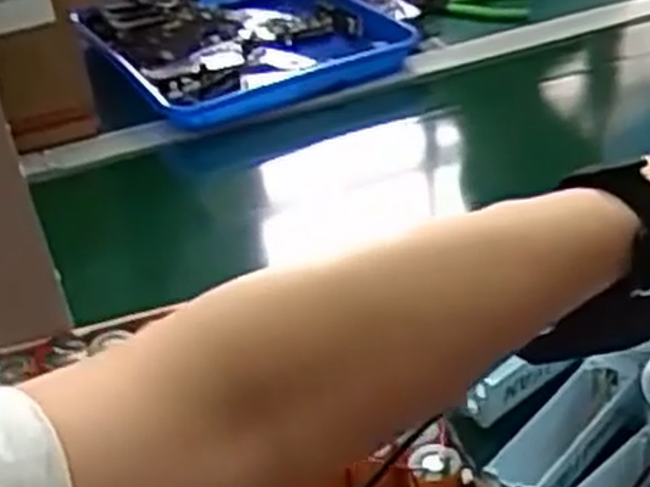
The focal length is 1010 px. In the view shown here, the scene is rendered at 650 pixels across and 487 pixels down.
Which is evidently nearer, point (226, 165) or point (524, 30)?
point (226, 165)

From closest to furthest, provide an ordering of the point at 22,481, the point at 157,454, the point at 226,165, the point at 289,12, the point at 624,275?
the point at 22,481
the point at 157,454
the point at 624,275
the point at 226,165
the point at 289,12

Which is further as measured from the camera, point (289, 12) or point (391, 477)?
point (289, 12)

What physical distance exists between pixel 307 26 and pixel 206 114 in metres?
0.220

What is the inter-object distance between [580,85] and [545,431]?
0.460 m

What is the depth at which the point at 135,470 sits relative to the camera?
0.272 m

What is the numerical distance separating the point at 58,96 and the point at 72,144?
0.040m

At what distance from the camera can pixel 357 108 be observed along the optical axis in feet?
2.861

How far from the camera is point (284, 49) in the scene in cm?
96.1

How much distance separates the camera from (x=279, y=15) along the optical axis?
1.046m

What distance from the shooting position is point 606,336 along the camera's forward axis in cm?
43.2

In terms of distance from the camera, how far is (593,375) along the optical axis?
48.5 cm

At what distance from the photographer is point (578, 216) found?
373 millimetres

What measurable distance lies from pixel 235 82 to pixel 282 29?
0.465 ft

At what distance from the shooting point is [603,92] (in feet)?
2.897

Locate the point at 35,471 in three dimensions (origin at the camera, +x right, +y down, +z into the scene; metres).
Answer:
(-0.069, 0.054, 0.244)

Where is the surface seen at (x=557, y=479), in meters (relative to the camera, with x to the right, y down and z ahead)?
(0.103, 0.105, 0.442)

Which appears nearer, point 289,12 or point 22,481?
point 22,481

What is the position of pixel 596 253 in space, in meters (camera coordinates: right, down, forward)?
(0.100, 0.004, 0.368)

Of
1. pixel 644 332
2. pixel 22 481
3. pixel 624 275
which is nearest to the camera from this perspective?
pixel 22 481

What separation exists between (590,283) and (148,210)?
54.6 centimetres

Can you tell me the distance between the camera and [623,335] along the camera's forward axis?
436mm

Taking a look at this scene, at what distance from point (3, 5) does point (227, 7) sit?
0.313 meters
